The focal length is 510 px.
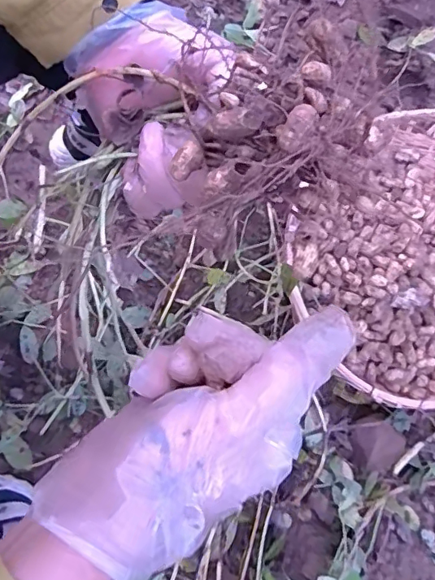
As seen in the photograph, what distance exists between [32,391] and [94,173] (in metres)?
0.425

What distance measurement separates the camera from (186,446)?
0.209 m

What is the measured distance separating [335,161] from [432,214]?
0.558 metres

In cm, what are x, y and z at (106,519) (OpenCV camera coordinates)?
(-4.1, 8.0, 19.3)

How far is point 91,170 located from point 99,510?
18.5 centimetres

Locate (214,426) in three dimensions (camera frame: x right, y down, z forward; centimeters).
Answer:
(-0.2, 5.1, 21.1)

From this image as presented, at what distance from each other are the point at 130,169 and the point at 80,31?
0.085 m

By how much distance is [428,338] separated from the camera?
0.697 metres

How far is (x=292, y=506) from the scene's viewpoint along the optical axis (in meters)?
0.719

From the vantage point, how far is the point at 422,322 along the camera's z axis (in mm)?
693

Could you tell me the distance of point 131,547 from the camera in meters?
0.192

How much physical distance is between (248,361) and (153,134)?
13.3cm

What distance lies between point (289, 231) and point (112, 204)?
392 mm

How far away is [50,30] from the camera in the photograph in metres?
0.275

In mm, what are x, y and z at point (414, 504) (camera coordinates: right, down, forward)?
(257, 274, 742)

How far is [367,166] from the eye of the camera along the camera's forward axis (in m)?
0.730

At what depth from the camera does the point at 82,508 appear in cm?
19.8

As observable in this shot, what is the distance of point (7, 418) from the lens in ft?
2.065
